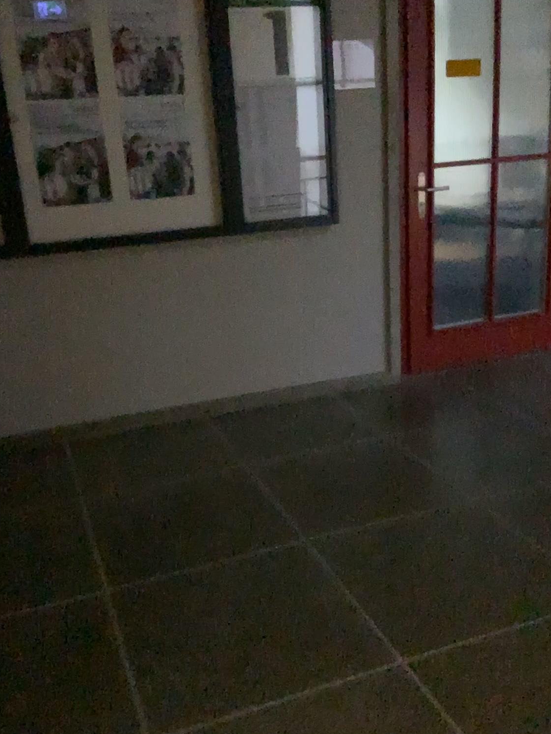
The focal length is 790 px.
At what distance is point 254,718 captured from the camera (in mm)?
1900

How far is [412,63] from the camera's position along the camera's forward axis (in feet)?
12.7

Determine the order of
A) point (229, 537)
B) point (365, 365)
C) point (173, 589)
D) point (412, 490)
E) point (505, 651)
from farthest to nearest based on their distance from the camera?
point (365, 365), point (412, 490), point (229, 537), point (173, 589), point (505, 651)

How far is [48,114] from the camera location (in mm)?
3345

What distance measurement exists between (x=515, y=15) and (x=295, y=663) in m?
3.47

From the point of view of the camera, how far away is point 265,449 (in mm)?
3466

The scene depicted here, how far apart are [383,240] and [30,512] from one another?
7.07 feet

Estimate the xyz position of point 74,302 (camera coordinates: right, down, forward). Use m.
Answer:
(-0.91, -0.29, 3.60)

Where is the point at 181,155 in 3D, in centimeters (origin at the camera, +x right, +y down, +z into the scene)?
(-43, -96, 358)

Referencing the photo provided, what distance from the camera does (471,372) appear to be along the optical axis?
4.30m

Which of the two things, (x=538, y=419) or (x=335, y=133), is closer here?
(x=538, y=419)

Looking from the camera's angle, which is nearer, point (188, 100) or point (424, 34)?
point (188, 100)

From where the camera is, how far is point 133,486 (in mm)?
3182

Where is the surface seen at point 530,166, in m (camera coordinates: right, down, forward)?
(1.42, -1.11, 4.33)

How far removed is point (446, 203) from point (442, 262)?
0.32 m

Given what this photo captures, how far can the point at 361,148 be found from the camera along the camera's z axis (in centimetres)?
386

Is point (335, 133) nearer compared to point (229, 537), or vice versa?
point (229, 537)

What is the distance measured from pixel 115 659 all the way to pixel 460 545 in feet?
3.83

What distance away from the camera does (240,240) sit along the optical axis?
3781 mm

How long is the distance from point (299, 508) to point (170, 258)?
4.63 ft

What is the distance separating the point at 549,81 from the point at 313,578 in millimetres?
3123

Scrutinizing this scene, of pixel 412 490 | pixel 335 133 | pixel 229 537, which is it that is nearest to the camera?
pixel 229 537

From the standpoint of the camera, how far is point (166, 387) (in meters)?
3.85
